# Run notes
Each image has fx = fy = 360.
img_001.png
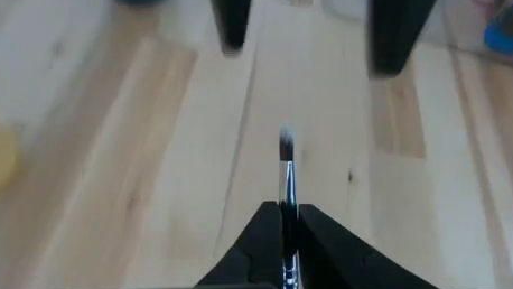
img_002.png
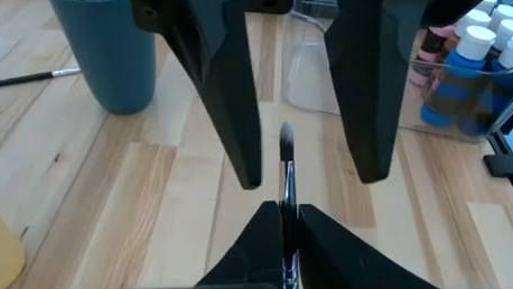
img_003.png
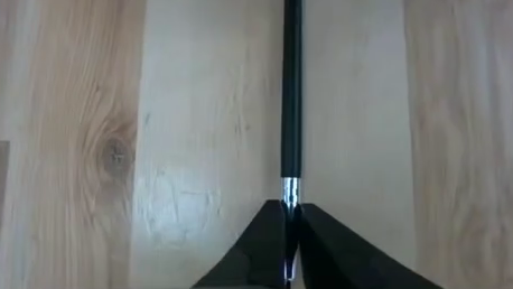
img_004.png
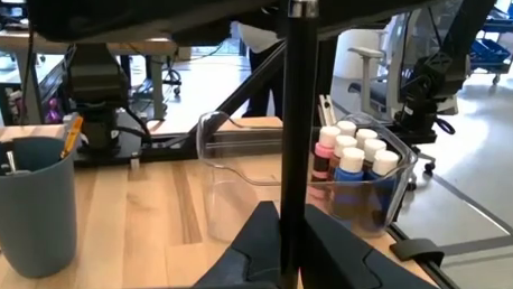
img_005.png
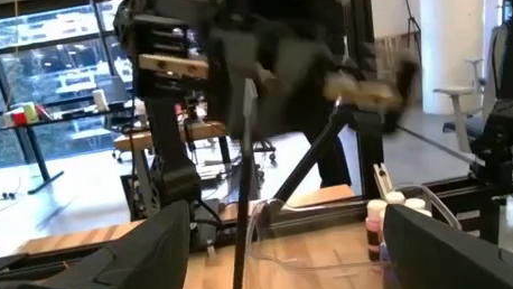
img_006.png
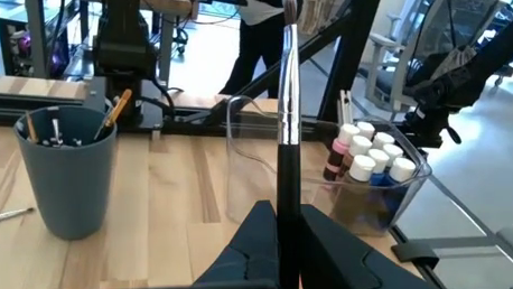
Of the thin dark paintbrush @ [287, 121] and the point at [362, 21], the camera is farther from the point at [362, 21].
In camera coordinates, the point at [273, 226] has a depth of 8.6 centimeters.
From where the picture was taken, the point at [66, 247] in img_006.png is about 37.3 centimeters away.
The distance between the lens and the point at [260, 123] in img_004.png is 79.8 centimeters.
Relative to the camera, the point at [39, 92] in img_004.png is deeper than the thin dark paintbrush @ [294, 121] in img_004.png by 165.7 centimeters.
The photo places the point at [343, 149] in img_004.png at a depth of 43.4 centimeters.
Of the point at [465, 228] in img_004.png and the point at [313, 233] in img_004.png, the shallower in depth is the point at [313, 233] in img_004.png.
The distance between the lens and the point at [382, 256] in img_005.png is 48.2 centimeters.
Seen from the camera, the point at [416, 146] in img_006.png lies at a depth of 75.6 centimeters.
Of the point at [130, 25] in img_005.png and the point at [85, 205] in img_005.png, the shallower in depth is the point at [130, 25] in img_005.png.
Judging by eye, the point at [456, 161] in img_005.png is 293.0 centimeters from the camera.
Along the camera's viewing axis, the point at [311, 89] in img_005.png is 22.1 centimeters out.
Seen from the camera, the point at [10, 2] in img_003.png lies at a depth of 9.8 centimeters.
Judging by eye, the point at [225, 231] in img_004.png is 42.0 centimeters from the camera.
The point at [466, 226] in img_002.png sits 29.8 centimeters from the camera.
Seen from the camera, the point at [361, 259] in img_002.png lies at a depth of 6.9 centimeters.
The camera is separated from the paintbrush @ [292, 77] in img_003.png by 9.2 centimeters.
